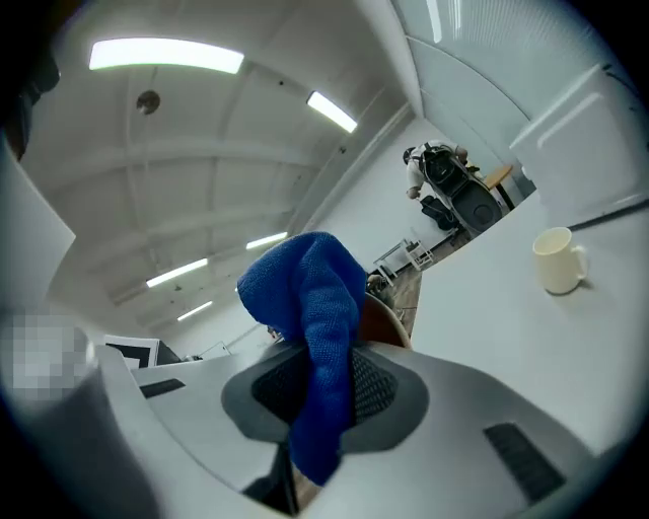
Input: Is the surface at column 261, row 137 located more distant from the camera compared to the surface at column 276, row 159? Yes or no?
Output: no
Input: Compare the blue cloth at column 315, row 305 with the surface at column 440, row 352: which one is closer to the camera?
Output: The nearer one is the blue cloth at column 315, row 305.
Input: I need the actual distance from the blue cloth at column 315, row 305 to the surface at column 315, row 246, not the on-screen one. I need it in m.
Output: It comes to 0.037 m.
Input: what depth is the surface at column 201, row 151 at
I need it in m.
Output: Depth: 1.680 m.
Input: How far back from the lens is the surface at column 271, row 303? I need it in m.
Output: Approximately 0.092 m.
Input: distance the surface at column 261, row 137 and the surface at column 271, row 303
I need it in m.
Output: Looks like 3.236 m.
